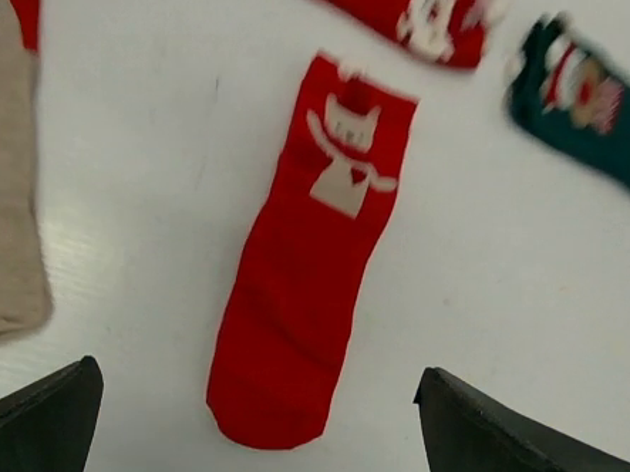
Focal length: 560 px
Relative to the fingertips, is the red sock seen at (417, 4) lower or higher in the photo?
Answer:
higher
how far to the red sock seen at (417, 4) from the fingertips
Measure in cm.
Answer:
32.5 centimeters
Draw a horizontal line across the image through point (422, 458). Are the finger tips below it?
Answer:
no
